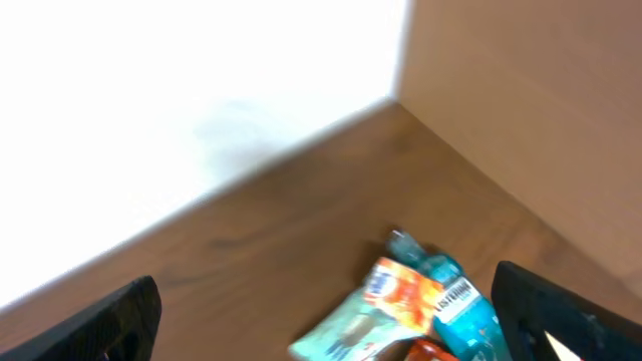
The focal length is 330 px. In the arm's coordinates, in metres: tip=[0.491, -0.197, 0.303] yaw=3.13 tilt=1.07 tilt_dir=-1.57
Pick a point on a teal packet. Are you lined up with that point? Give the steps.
Teal packet: pixel (346, 330)
Going straight down, the gripper lands: below the image
Offset right in the image ≈ 0.023 m
Offset up in the image ≈ 0.052 m
Image right, in the arm's axes = (cos(yaw), sin(yaw)) = (cos(3.13), sin(3.13)) = (-1.000, 0.012)
Image up, in the arm's axes = (-sin(yaw), cos(yaw)) = (-0.012, -1.000)
Move = offset right × image right + offset up × image up = 0.023 × (-1.000, 0.012) + 0.052 × (-0.012, -1.000) = (-0.024, -0.052) m
New position = tip + move = (0.491, -0.197) + (-0.024, -0.052) = (0.467, -0.249) m
Distance to move = √((-0.024)² + (-0.052)²) = 0.057 m
Lined up (within 0.02 m)? 0.057 ≥ 0.02, so no
